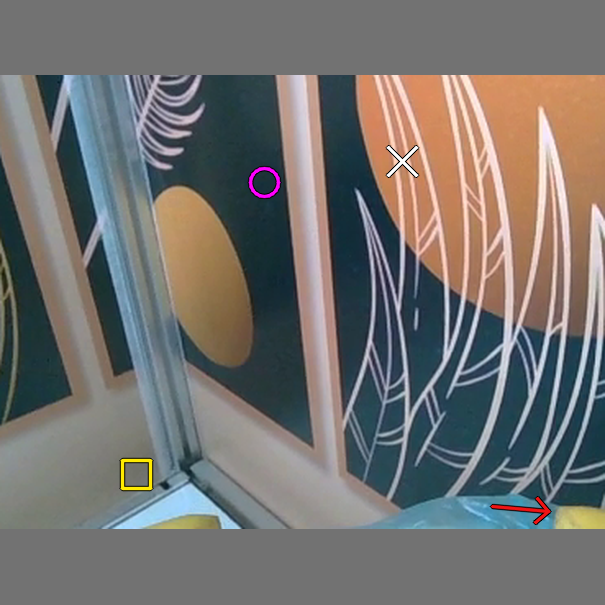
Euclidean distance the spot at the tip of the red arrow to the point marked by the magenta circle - 32.4 centimetres
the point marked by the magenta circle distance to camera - 47.5 centimetres
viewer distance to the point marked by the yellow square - 76.1 centimetres
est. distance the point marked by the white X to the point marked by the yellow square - 54.4 centimetres
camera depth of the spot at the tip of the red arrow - 21.5 centimetres
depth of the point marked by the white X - 36.0 centimetres
